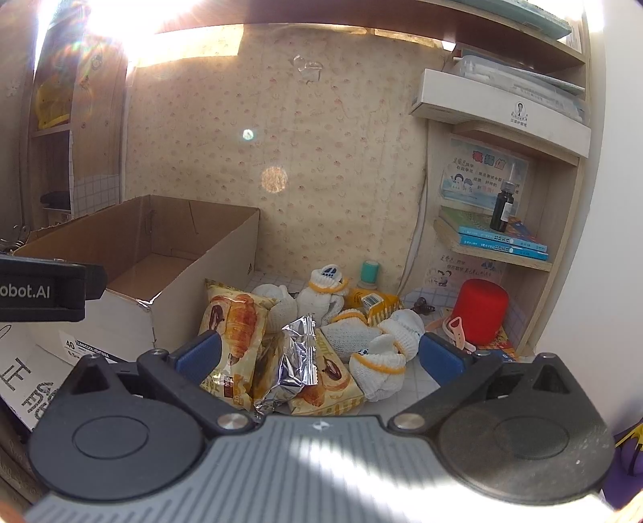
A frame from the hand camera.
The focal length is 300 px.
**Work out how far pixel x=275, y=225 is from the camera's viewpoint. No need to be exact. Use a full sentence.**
The depth of pixel x=275, y=225 is 51cm.

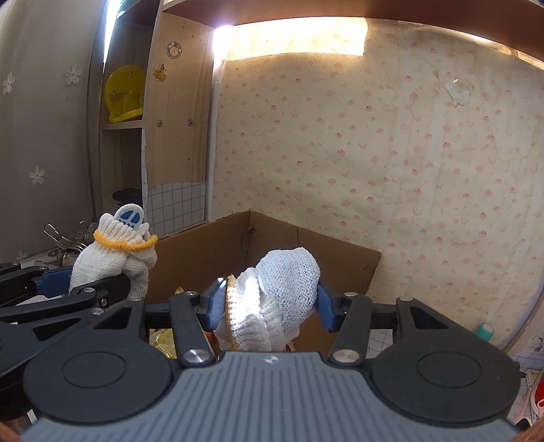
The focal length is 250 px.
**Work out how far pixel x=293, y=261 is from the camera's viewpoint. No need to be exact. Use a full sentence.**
The depth of pixel x=293, y=261 is 14cm.

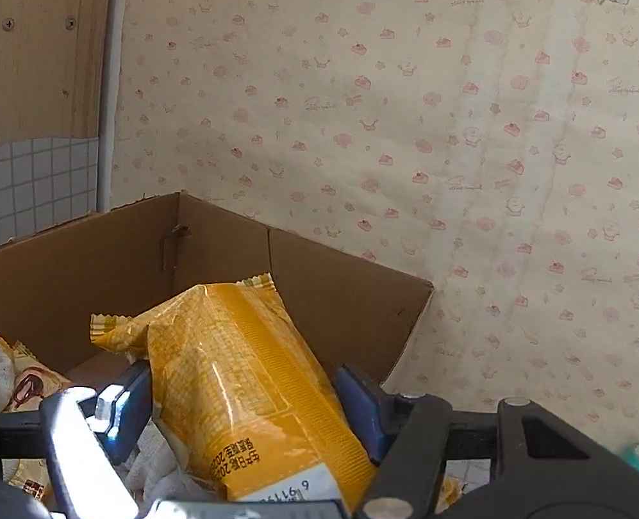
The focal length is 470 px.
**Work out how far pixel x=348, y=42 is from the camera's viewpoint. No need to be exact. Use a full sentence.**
The depth of pixel x=348, y=42 is 30cm.

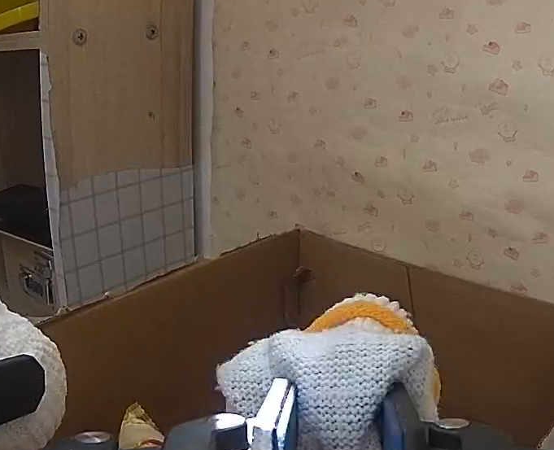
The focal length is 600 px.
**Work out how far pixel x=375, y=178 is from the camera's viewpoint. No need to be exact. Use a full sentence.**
The depth of pixel x=375, y=178 is 39cm.

